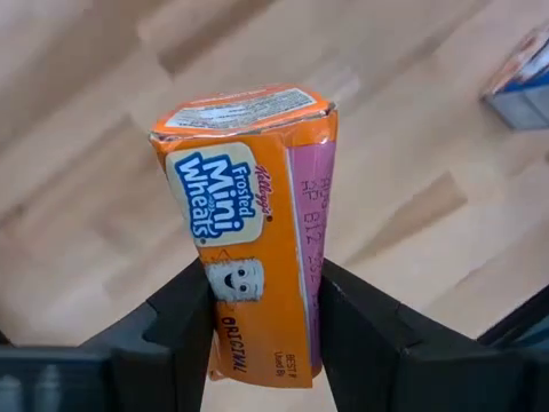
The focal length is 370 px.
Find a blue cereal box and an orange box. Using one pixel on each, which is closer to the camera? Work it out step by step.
Blue cereal box: pixel (541, 89), depth ≈ 23.6 cm
Orange box: pixel (244, 143), depth ≈ 7.2 cm
Depths: 7.2 < 23.6
Answer: orange box
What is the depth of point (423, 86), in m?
0.285
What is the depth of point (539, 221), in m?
0.306
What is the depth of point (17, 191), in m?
0.274
